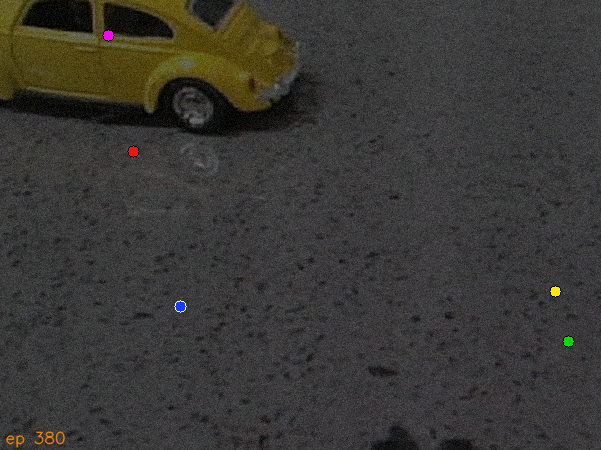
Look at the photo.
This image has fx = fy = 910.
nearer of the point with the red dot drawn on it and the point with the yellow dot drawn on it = the point with the yellow dot drawn on it
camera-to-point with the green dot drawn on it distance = 19 cm
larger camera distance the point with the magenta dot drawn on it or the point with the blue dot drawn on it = the point with the magenta dot drawn on it
